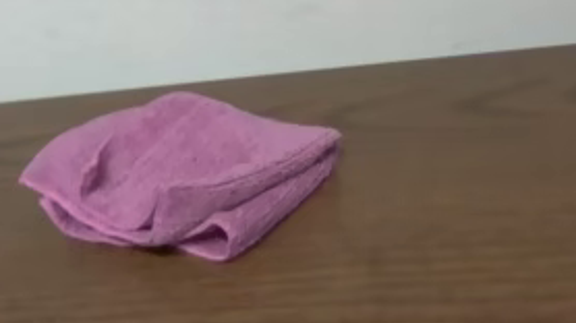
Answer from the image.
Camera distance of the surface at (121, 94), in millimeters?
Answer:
Approximately 631 mm.
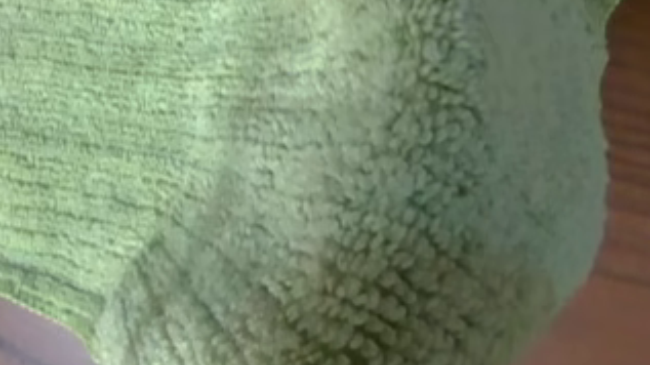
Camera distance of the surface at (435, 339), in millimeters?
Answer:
Approximately 77 mm.
